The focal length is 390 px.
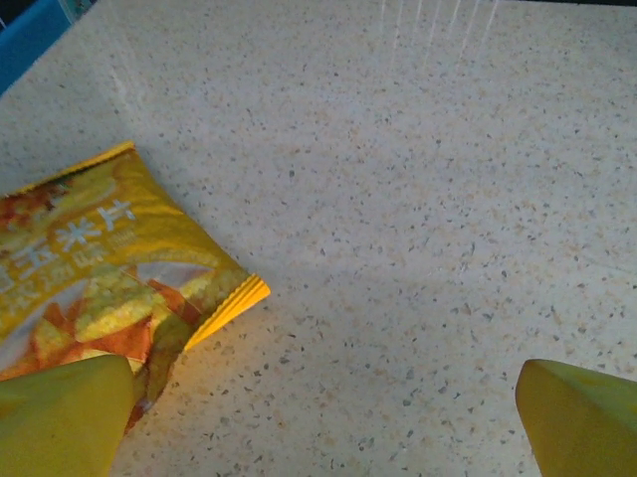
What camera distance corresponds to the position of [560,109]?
0.863 feet

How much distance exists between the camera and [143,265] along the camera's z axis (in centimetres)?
16.1

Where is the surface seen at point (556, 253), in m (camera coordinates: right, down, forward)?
(0.122, 0.008, 0.196)

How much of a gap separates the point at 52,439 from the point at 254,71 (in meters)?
0.28

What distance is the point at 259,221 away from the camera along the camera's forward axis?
211 millimetres

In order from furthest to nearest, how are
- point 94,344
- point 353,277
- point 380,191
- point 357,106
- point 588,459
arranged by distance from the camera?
1. point 357,106
2. point 380,191
3. point 353,277
4. point 94,344
5. point 588,459

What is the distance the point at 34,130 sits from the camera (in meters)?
0.26

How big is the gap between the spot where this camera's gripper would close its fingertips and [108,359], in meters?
0.05

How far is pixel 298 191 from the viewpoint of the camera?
22.3 cm

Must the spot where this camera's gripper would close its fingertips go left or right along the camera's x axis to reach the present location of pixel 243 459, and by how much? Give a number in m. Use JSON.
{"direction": "left", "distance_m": 0.030}

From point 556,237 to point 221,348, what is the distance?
17.8 centimetres

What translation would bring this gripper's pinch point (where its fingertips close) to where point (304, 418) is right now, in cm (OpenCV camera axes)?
(-0.7, 3.8, 6.0)

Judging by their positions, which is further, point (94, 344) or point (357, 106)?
point (357, 106)

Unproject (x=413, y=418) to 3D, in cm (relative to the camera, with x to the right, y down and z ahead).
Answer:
(3.8, 7.2, 15.3)

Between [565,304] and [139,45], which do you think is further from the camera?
[139,45]

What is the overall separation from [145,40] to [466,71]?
0.863 ft

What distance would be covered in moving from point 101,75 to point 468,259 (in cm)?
29.6

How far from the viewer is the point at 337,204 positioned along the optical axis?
0.712 feet

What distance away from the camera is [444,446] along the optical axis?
0.15 metres

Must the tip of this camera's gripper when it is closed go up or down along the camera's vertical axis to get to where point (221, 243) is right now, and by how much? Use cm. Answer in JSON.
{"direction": "up", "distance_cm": 3.1}

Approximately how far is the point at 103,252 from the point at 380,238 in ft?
0.43

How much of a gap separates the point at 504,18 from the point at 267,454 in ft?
1.26

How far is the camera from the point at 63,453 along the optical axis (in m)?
0.07

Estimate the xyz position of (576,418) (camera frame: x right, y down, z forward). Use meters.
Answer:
(0.050, 0.035, 0.075)

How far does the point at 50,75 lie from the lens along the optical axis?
0.30 meters

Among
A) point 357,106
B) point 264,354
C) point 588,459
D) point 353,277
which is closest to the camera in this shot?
point 588,459

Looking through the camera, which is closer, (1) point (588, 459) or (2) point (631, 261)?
(1) point (588, 459)
